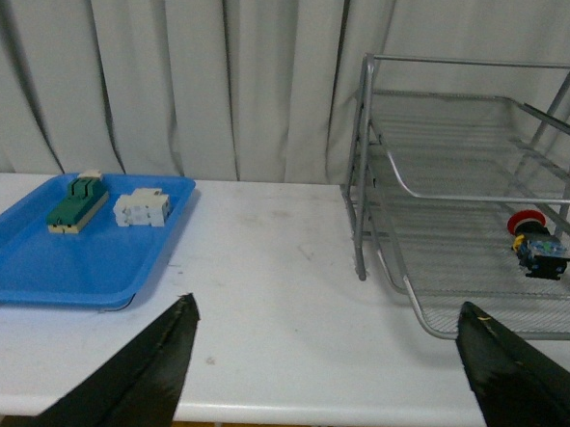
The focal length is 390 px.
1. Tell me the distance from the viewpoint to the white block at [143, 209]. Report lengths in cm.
~59.4 centimeters.
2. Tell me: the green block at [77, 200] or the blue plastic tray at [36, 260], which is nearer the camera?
The blue plastic tray.
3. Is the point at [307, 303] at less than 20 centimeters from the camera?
Nope.
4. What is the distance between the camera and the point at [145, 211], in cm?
~59.6 centimeters.
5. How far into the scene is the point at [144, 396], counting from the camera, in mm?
~72 millimeters.
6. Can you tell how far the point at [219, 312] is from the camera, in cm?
~45.0 centimeters.
